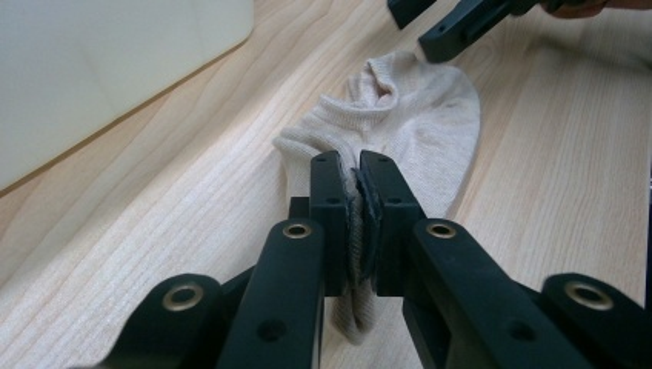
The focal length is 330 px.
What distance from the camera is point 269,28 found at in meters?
0.23

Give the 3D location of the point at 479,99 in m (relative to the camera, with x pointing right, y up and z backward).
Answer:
(0.096, 0.054, -0.210)

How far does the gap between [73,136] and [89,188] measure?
1.03 inches

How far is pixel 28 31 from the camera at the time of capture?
114mm

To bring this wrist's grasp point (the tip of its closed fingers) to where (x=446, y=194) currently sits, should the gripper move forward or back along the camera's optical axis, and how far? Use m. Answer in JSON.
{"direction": "forward", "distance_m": 0.052}

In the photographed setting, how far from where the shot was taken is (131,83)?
0.16m

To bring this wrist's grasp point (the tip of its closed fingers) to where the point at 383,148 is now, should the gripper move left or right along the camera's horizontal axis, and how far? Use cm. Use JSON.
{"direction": "right", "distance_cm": 2.0}

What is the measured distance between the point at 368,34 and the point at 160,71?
0.14 m

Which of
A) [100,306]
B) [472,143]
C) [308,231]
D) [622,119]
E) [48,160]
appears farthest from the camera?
[622,119]

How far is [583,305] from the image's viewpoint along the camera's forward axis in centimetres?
5.6

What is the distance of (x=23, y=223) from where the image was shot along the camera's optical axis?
0.14 meters

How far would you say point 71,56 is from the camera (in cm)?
13.1

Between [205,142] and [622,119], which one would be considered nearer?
[205,142]

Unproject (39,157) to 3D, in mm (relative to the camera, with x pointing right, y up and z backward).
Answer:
(-125, 12, -145)

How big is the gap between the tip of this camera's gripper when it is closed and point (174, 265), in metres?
0.08

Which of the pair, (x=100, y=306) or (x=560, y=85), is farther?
(x=560, y=85)

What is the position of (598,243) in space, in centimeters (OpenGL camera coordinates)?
(13.3, -2.9, -16.2)

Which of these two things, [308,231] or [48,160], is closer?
[308,231]

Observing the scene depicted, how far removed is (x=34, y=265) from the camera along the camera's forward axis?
5.08 inches

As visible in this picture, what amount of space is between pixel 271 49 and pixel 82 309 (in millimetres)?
171

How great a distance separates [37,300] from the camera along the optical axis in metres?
0.12

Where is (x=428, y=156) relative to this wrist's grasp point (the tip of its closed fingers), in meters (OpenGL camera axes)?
(0.043, 0.017, -0.063)

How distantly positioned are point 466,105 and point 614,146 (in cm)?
9.4

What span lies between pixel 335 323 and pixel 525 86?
0.668 ft

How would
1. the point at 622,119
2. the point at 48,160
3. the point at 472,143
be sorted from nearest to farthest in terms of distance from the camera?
the point at 48,160
the point at 472,143
the point at 622,119

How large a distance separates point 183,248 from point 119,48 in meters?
0.09

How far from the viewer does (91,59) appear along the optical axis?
0.14 metres
